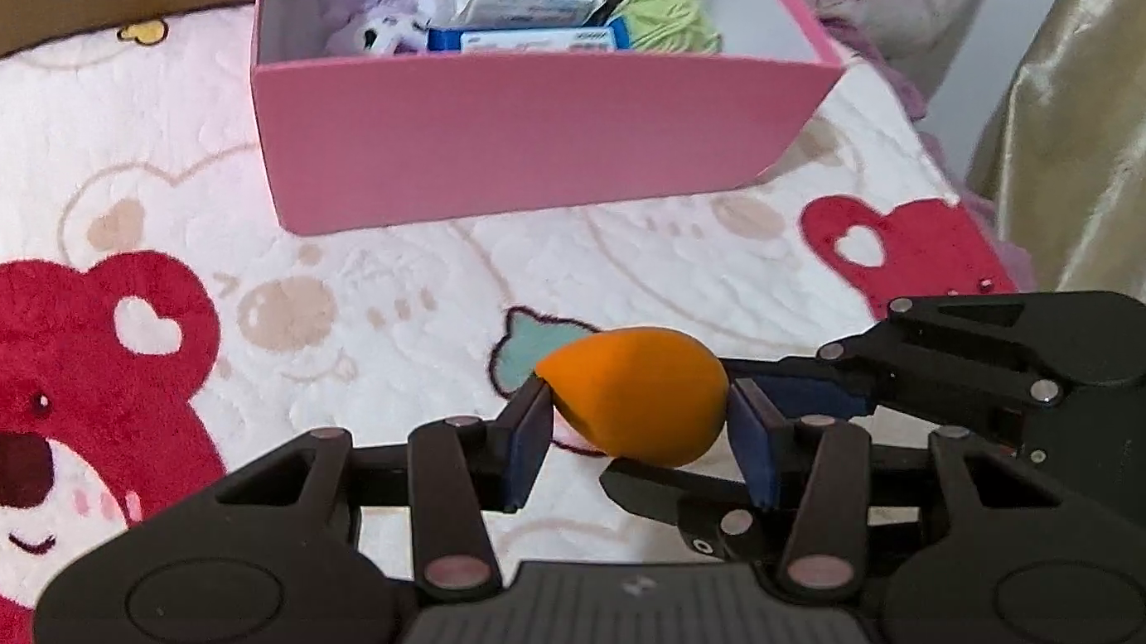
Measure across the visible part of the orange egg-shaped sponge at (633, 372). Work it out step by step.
Real span ~ 3.5 cm
Edge pixels: (617, 457), (643, 327)
Apparent span = sqrt((643 - 617)**2 + (457 - 327)**2) = 133 px
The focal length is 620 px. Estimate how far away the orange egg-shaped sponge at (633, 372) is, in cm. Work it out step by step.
Depth = focal length * real span / apparent span = 620 * 3.5 / 133 = 16.3 cm
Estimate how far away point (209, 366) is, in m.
0.219
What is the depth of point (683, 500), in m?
0.139
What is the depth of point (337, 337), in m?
0.250
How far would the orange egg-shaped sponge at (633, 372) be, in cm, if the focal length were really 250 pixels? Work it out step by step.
Depth = focal length * real span / apparent span = 250 * 3.5 / 133 = 6.6 cm
